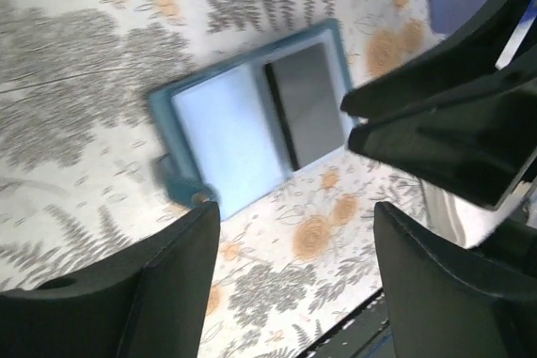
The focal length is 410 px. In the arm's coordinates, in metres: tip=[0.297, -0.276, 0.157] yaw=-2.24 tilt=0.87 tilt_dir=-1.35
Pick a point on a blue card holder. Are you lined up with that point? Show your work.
Blue card holder: at (250, 118)
Spot straight below the gripper: (172, 143)
Error right in the picture: about 0.055 m
Error up in the picture: about 0.011 m
Picture right, in the arm's axes = (cos(yaw), sin(yaw)) = (cos(-2.24), sin(-2.24)) = (-0.620, -0.784)
Picture up, in the arm's axes = (-sin(yaw), cos(yaw)) = (0.784, -0.620)
Move = error right * picture right + error up * picture up = 0.055 * (-0.620, -0.784) + 0.011 * (0.784, -0.620) = (-0.025, -0.050) m
Target = tip + move = (0.297, -0.276) + (-0.025, -0.050) = (0.272, -0.326) m
Distance to move = sqrt((-0.025)^2 + (-0.050)^2) = 0.056 m
Lined up (within 0.02 m)? 0.056 >= 0.02, so no
